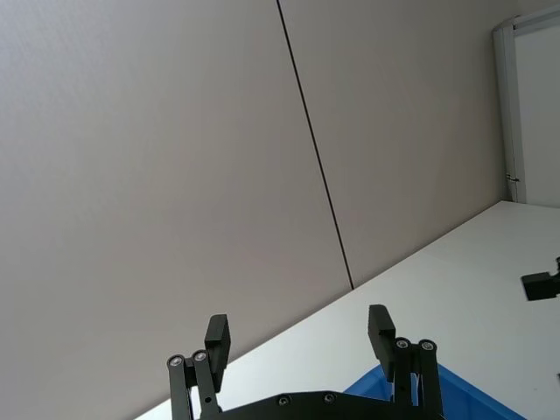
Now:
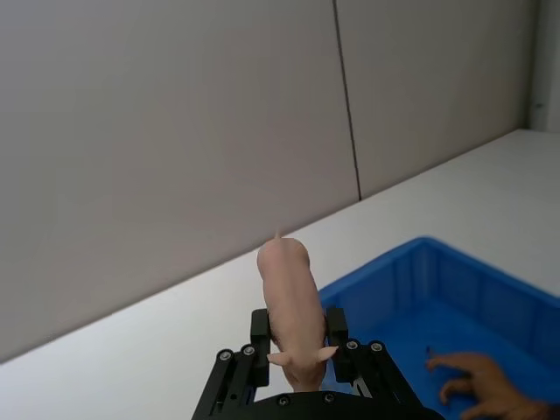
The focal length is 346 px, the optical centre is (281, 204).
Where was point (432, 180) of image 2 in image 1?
[422, 263]
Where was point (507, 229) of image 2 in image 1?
[498, 321]
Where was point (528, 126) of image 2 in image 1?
[510, 196]
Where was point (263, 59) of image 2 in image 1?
[246, 172]
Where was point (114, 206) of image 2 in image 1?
[108, 326]
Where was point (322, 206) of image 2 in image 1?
[316, 299]
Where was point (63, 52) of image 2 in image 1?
[60, 192]
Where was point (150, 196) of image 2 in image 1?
[144, 312]
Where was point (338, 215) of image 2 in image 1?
[332, 308]
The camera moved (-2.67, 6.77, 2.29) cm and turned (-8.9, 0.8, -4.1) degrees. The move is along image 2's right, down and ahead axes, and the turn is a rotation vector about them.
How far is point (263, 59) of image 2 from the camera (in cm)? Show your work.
In image 1: (246, 172)
Lens distortion: small
Without the rotation = (246, 172) rotated by (8.9, -0.8, 4.1) degrees = (244, 114)
Disparity in y = 114 − 59 = 55 px
Pixels from centre = 114 − 204 = -90 px
Depth = (focal length × move down − pixels from centre × move ahead) / disparity = (346 × 6.77 − (-90) × 2.29) / 55 = (2342.42 − (-206.1)) / 55 = 2548.52 / 55 = 46.3 cm
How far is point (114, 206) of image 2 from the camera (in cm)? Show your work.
In image 1: (108, 326)
Lens distortion: small
Without the rotation = (108, 326) rotated by (8.9, -0.8, 4.1) degrees = (103, 257)
Disparity in y = 257 − 206 = 51 px
Pixels from centre = 257 − 204 = 53 px
Depth = (focal length × move down − pixels from centre × move ahead) / disparity = (346 × 6.77 − 53 × 2.29) / 51 = (2342.42 − 121.37) / 51 = 2221.05 / 51 = 43.6 cm
